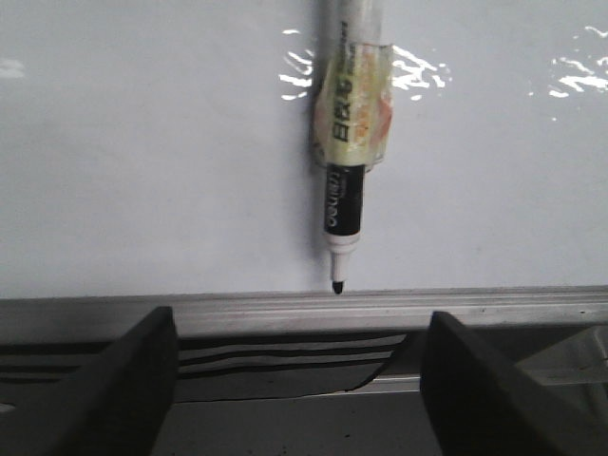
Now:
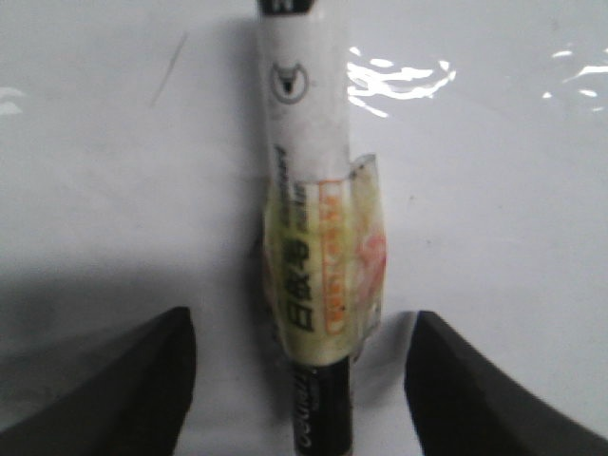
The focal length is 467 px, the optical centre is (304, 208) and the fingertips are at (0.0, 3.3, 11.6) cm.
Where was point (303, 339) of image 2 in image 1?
[341, 147]
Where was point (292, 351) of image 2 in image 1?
[332, 158]
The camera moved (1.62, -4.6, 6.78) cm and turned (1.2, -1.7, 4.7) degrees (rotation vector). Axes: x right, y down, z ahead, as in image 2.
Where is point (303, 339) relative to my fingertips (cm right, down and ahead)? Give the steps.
Same point in image 1: (341, 147)
Lens distortion: small
Corrected for the turn = (341, 147) rotated by (-1.2, 1.7, -4.7) degrees = (350, 153)
Disparity in y = 153 − 339 = -186 px
Pixels from centre = 153 − 208 = -55 px
Depth = (focal length × move down − pixels from centre × move ahead) / disparity = (467 × (-4.6) − (-55) × 6.78) / (-186) = (-2148.2 − (-372.9)) / (-186) = -1775.3 / (-186) = 9.5 cm
Right of the camera = (x − centre x) × depth / focal length = (303 − 304) × 9.5 / 467 = 0.0 cm
Down from the camera = (y − centre y) × depth / focal length = (339 − 208) × 9.5 / 467 = 2.7 cm
From the fingertips = (right, down, depth) − fingertips = (0.0, 2.7, 9.5) − (0.0, 3.3, 11.6) = (0.0, -0.6, -2.1) cm
If I closed now, would that point be between the fingertips? maybe
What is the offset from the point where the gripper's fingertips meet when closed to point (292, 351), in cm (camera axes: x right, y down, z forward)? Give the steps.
Same point in image 1: (332, 158)
Lens distortion: small
Corrected for the turn = (332, 158) rotated by (-1.2, 1.7, -4.7) degrees = (342, 165)
Disparity in y = 165 − 351 = -186 px
Pixels from centre = 165 − 208 = -43 px
Depth = (focal length × move down − pixels from centre × move ahead) / disparity = (467 × (-4.6) − (-43) × 6.78) / (-186) = (-2148.2 − (-291.54)) / (-186) = -1856.66 / (-186) = 10.0 cm
Right of the camera = (x − centre x) × depth / focal length = (292 − 304) × 10.0 / 467 = -0.3 cm
Down from the camera = (y − centre y) × depth / focal length = (351 − 208) × 10.0 / 467 = 3.1 cm
From the fingertips = (right, down, depth) − fingertips = (-0.3, 3.1, 10.0) − (0.0, 3.3, 11.6) = (-0.3, -0.2, -1.6) cm
If I closed now, would that point be between the fingertips? yes
